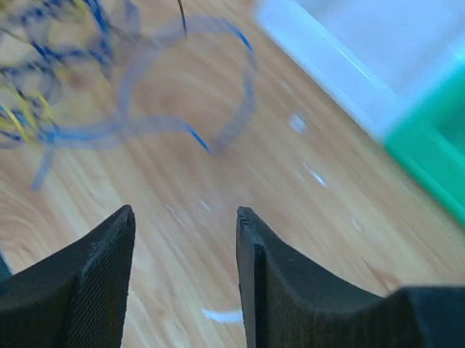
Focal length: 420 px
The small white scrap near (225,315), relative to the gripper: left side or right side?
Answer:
right
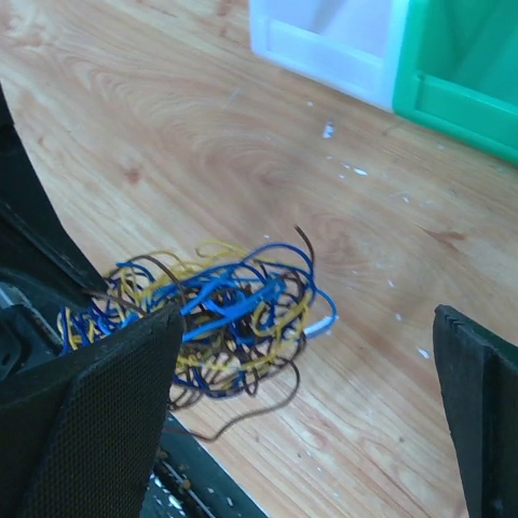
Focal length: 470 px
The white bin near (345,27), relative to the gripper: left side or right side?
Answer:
right
